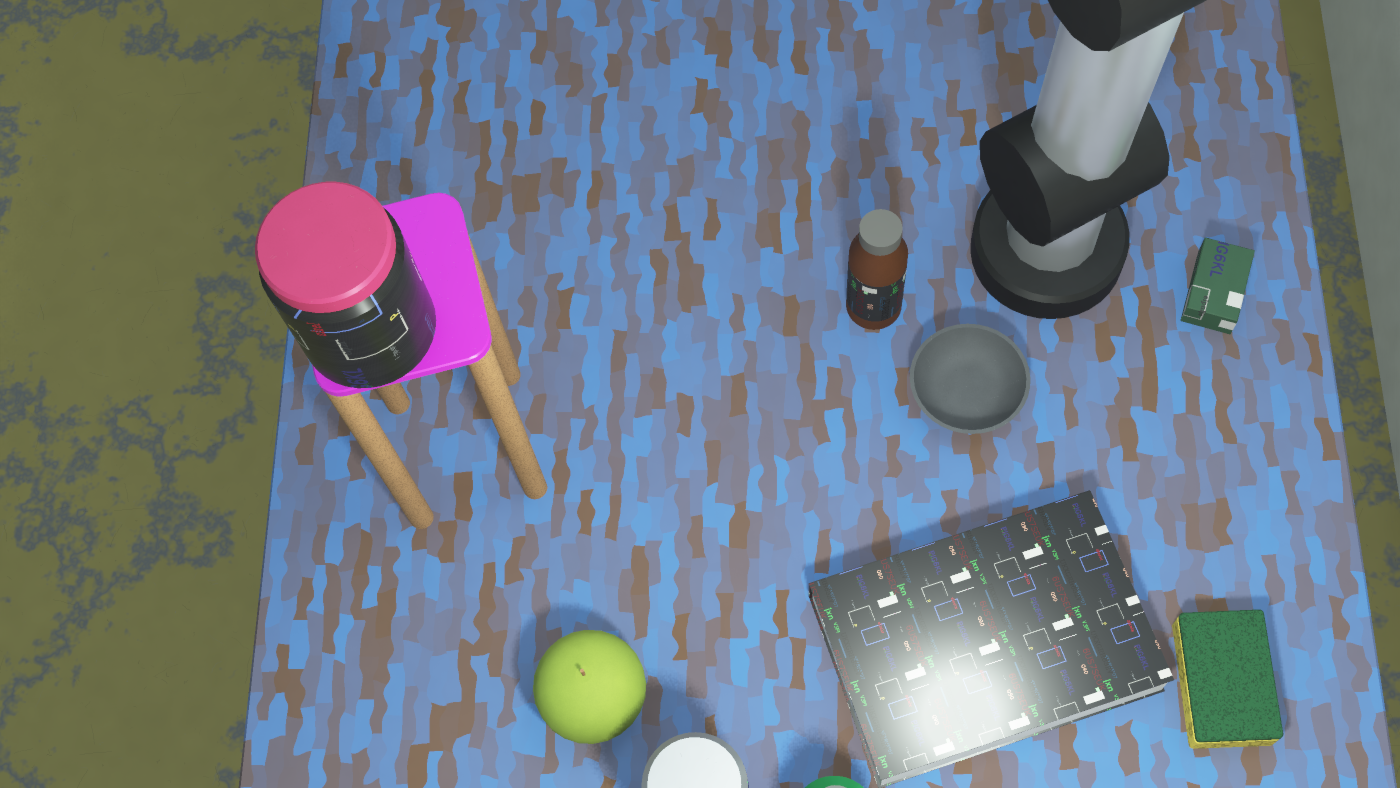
Pixel (518, 182) sits 1.4 meters from the camera.
Of the jar at (345, 284) and the sponge at (1227, 679), the lower depth value goes to the jar.
Pixel (818, 593) lies at roughly 1.2 meters from the camera.
The distance from the camera to the book at (987, 638) comes out to 1.2 meters.
Comparing pixel (166, 230) and the bottle at (876, 271), the smaller distance from the camera belongs to the bottle at (876, 271).
